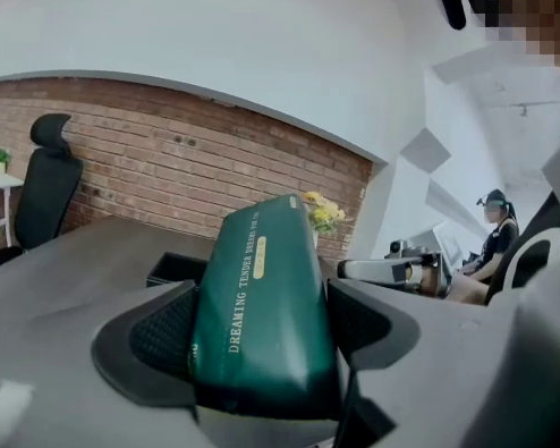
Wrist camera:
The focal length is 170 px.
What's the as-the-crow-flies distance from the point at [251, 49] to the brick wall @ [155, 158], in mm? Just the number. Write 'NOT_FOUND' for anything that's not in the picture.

660

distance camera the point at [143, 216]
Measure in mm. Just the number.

668

